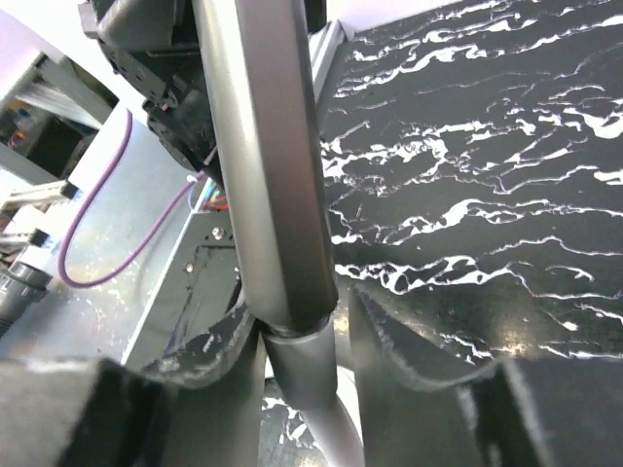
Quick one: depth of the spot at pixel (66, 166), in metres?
2.542
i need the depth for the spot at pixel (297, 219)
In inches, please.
3.5
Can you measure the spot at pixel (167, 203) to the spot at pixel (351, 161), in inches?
11.6
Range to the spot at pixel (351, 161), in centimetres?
42.2
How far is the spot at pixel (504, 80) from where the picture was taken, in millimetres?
377
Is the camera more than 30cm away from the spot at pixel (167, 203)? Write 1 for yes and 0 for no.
1
